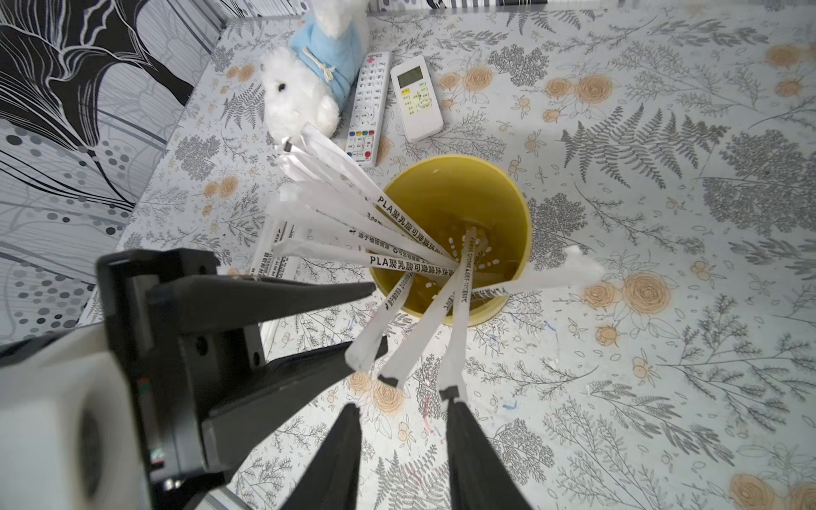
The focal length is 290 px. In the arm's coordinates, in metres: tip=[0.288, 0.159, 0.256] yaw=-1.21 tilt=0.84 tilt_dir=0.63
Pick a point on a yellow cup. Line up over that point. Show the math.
Yellow cup: at (454, 192)
Spot straight below the gripper: (468, 381)
Gap right in the picture: about 0.010 m (measured parallel to the ground, though from here the point appears left of the landing spot)
Gap up in the picture: about 0.147 m
Picture right, in the arm's axes = (cos(yaw), sin(yaw)) = (cos(-1.21), sin(-1.21)) = (0.353, -0.936)
Picture up, in the arm's axes = (-sin(yaw), cos(yaw)) = (0.936, 0.353)
Move = gap right * picture right + gap up * picture up = 0.010 * (0.353, -0.936) + 0.147 * (0.936, 0.353) = (0.141, 0.043) m
Goal = tip + move = (0.288, 0.159) + (0.141, 0.043) = (0.429, 0.202) m
Length of the move = sqrt(0.141^2 + 0.043^2) = 0.147 m
Lined up to begin with (within 0.02 m)? 0.147 >= 0.02, so no
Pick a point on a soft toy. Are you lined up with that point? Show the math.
Soft toy: at (310, 71)
Spot straight below the gripper: (468, 381)
Gap right in the picture: about -0.174 m
Gap up in the picture: about 0.360 m
Picture right, in the arm's axes = (cos(yaw), sin(yaw)) = (cos(-1.21), sin(-1.21)) = (0.353, -0.936)
Picture up, in the arm's axes = (-sin(yaw), cos(yaw)) = (0.936, 0.353)
Move = gap right * picture right + gap up * picture up = -0.174 * (0.353, -0.936) + 0.360 * (0.936, 0.353) = (0.276, 0.290) m
Goal = tip + move = (0.288, 0.159) + (0.276, 0.290) = (0.564, 0.449) m
Length of the move = sqrt(0.276^2 + 0.290^2) = 0.400 m
Lined up (within 0.02 m)? 0.400 >= 0.02, so no
